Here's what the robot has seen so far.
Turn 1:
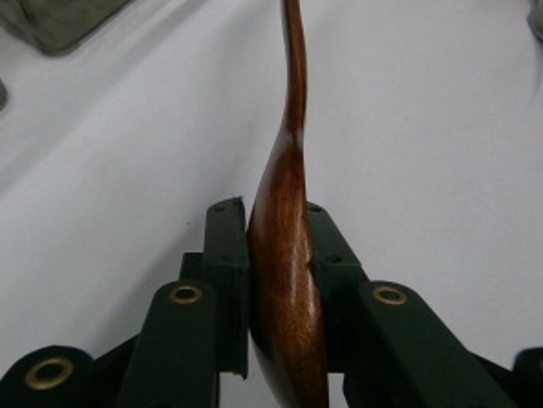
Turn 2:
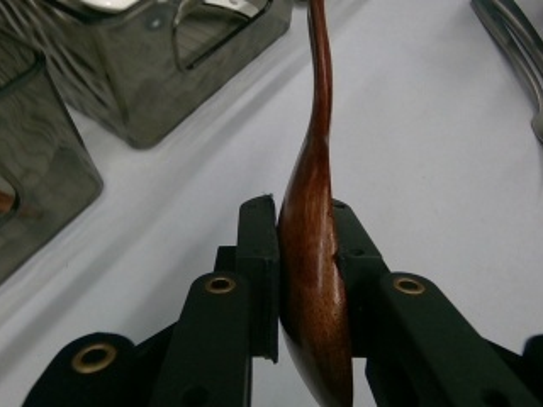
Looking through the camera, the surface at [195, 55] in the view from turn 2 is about 0.190 m away.
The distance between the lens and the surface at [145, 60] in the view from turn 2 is 0.160 m.
